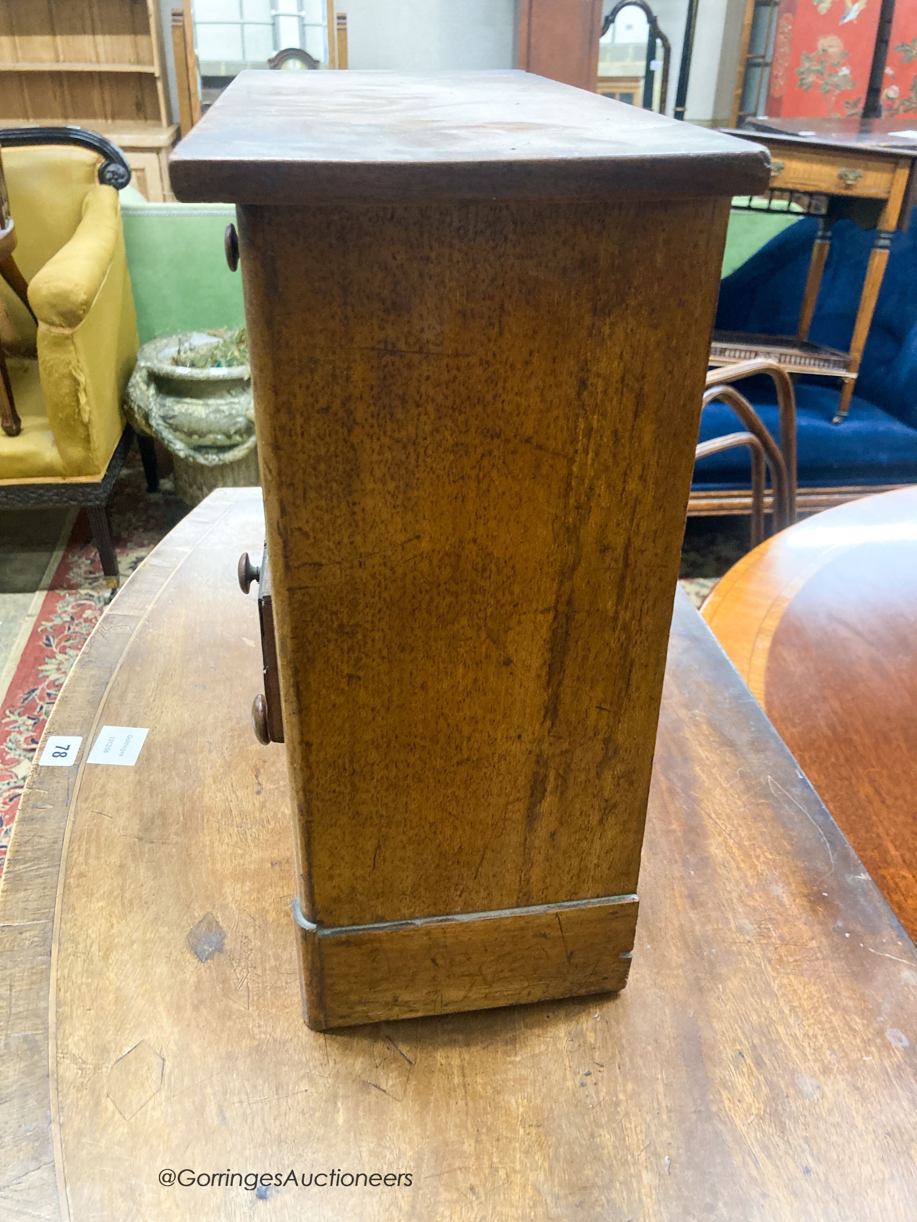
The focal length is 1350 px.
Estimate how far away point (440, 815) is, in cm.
140.4
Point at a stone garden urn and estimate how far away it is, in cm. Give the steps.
Pixel: (198, 408)
Endpoints: (176, 335), (220, 487)
Apparent size = sqrt((220 - 176)**2 + (487 - 335)**2) = 158 px
True size ~ 40.4 cm
Depth = focal length * true size / apparent size = 1350 * 40.4 / 158 = 345.2 cm
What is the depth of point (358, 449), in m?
1.295
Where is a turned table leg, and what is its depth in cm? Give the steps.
Pixel: (866, 313)
Endpoints: (839, 423), (885, 230)
Apparent size = sqrt((885 - 839)**2 + (423 - 230)**2) = 198 px
True size ~ 50.4 cm
Depth = focal length * true size / apparent size = 1350 * 50.4 / 198 = 343.6 cm
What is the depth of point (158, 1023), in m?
1.478
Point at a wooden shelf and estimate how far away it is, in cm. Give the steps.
Pixel: (780, 353)
Endpoints: (713, 342), (855, 373)
Apparent size = sqrt((855 - 713)**2 + (373 - 342)**2) = 145 px
True size ~ 38.2 cm
Depth = focal length * true size / apparent size = 1350 * 38.2 / 145 = 355.7 cm
